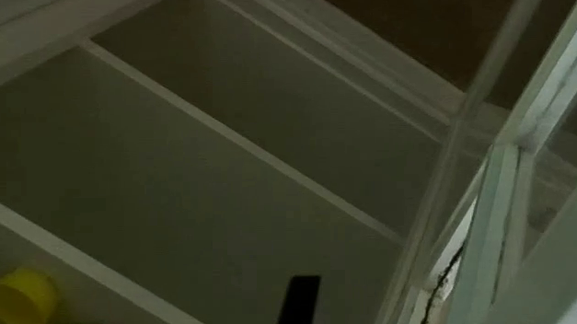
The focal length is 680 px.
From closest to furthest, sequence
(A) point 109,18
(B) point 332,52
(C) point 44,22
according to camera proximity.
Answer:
(C) point 44,22
(A) point 109,18
(B) point 332,52

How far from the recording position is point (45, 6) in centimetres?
86.4

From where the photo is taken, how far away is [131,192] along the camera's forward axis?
3.086 ft

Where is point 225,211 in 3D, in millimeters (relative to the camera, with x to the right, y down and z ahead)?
(-82, 66, 905)

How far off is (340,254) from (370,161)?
30.5 centimetres

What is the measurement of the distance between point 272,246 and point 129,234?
209mm

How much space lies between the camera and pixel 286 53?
112.9 centimetres

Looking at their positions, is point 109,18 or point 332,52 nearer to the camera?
point 109,18

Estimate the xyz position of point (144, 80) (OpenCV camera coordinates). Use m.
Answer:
(-0.175, -0.100, 0.880)

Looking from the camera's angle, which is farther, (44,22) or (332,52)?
(332,52)

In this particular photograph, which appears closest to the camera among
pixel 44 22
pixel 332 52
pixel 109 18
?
pixel 44 22

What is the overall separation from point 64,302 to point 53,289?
0.065ft

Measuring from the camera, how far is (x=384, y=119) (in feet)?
3.65

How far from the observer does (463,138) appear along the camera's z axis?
1.05 m

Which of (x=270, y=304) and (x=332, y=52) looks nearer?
(x=270, y=304)

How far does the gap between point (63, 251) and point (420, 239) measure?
1.391 ft

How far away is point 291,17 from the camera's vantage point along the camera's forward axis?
44.42 inches

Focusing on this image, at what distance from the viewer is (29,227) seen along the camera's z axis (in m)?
0.65

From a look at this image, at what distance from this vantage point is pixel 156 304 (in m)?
0.64

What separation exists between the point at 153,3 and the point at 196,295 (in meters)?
0.43

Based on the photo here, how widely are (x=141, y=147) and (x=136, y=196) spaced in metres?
0.07

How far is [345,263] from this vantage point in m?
0.88

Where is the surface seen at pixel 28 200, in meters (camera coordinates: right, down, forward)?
(-0.330, 0.051, 0.920)
